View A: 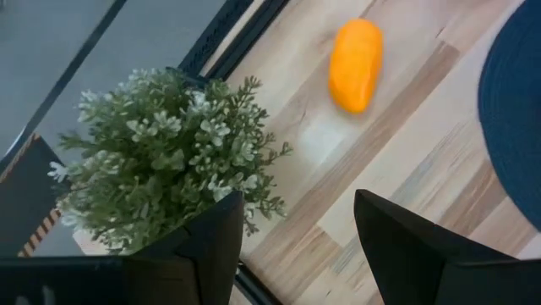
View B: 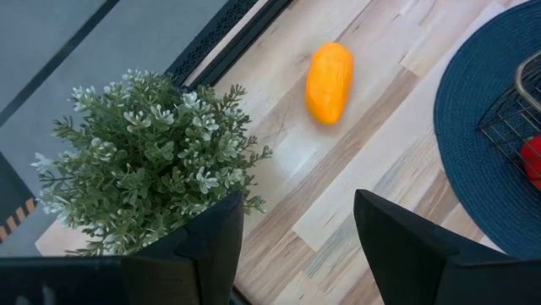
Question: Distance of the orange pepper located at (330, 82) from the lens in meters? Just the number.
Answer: 0.341

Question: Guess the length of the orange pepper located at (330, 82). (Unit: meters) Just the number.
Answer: 0.112

